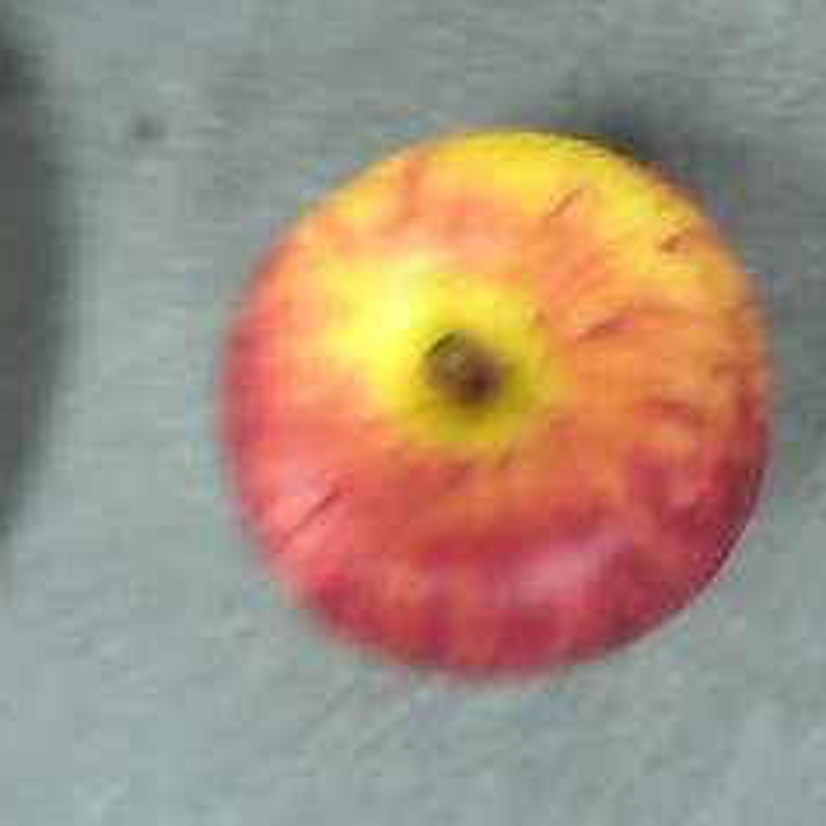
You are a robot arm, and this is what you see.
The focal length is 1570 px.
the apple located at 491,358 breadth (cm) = 6.7
